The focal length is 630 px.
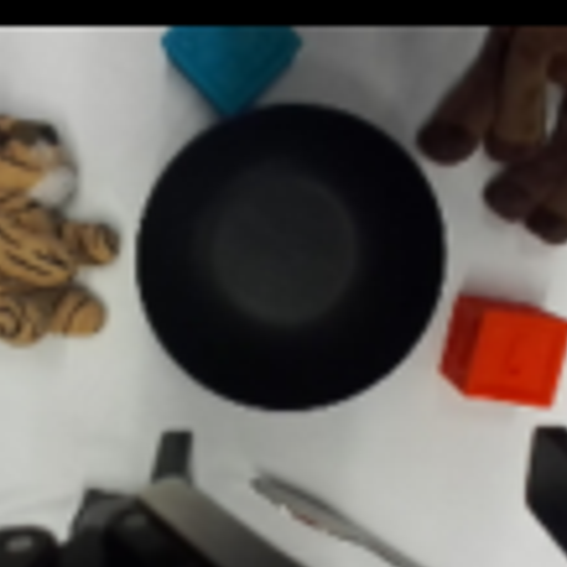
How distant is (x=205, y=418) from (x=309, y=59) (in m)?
0.243

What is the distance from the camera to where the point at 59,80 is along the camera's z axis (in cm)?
39.8

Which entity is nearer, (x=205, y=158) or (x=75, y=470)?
(x=205, y=158)

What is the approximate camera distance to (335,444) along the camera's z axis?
0.444m

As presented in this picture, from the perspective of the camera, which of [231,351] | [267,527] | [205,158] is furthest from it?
[267,527]

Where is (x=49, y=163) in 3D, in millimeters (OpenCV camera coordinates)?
(-135, -69, 364)

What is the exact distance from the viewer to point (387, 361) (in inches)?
14.81

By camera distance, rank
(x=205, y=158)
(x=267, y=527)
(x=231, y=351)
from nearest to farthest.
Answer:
(x=205, y=158), (x=231, y=351), (x=267, y=527)

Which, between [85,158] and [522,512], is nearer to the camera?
[85,158]

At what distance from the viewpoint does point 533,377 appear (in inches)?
15.66

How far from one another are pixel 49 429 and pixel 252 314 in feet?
0.545

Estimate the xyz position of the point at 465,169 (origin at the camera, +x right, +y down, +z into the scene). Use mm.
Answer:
(115, -72, 425)

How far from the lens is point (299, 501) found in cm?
44.4

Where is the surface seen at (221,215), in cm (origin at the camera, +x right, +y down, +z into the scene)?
(-4.1, -4.3, 41.4)

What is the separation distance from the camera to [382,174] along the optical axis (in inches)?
15.14

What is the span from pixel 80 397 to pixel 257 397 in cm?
13.5

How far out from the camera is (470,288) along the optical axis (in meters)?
0.435

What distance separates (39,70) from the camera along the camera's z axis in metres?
0.397

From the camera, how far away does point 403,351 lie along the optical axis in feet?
1.228

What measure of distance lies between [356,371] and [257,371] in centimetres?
6.2

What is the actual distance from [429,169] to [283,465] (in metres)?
0.224

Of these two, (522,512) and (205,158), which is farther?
(522,512)

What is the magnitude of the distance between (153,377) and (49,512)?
0.432ft
